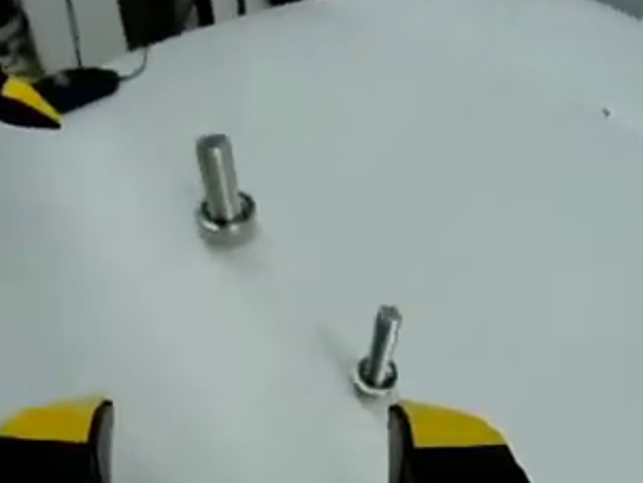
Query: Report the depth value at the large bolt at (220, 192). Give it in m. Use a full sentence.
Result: The estimated depth of the large bolt at (220, 192) from the camera is 0.251 m.
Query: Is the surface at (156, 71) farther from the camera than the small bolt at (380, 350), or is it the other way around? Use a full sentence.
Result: Between the surface at (156, 71) and the small bolt at (380, 350), the object deeper in the scene is the surface at (156, 71).
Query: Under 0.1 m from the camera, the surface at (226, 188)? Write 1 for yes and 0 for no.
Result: 0
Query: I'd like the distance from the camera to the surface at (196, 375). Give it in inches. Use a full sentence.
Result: From where the picture was taken, the surface at (196, 375) is about 8.3 in away.
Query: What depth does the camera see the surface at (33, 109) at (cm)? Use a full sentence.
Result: The distance between the lens and the surface at (33, 109) is 24.3 cm.
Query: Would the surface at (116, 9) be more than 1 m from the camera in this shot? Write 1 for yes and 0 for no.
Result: 1
